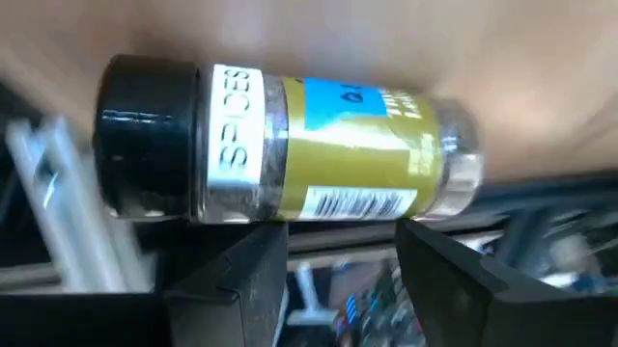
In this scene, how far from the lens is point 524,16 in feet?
0.291

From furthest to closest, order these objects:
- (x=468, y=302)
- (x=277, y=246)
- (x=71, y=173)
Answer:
(x=71, y=173) → (x=277, y=246) → (x=468, y=302)

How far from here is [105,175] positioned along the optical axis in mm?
72

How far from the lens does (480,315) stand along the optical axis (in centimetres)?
6.1

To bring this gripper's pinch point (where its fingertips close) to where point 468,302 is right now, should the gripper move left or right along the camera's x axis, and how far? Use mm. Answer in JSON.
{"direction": "right", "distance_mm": 21}

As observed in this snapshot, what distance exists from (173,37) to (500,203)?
0.192 meters

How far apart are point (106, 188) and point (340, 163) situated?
0.058 meters

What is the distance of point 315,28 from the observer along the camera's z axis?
0.279 ft

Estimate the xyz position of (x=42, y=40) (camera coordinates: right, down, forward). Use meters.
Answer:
(-0.070, -0.034, 0.079)

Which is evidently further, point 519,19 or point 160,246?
point 160,246

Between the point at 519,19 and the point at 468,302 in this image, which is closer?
the point at 468,302

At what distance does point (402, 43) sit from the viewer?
0.093 metres

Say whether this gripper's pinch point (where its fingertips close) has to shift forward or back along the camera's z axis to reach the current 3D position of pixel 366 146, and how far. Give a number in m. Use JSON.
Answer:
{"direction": "back", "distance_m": 0.023}

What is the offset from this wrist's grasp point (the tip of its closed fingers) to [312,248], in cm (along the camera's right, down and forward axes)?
(-1.2, 3.1, 10.3)

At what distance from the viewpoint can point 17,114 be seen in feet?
0.334

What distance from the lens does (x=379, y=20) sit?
3.34 inches

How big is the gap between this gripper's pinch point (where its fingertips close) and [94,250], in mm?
96

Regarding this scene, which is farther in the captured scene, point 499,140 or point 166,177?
point 499,140

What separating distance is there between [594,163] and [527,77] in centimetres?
12.4

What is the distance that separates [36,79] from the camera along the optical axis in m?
0.090

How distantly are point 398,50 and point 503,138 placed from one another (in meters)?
0.089

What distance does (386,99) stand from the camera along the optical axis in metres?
0.094

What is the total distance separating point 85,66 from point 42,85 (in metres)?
0.017

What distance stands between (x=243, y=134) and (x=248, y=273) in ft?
0.108

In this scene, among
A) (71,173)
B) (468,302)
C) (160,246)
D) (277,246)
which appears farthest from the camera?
(160,246)

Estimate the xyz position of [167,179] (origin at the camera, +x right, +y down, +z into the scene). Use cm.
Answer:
(-3.5, 0.1, 7.5)

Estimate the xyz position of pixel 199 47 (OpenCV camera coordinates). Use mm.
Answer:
(-32, -35, 86)
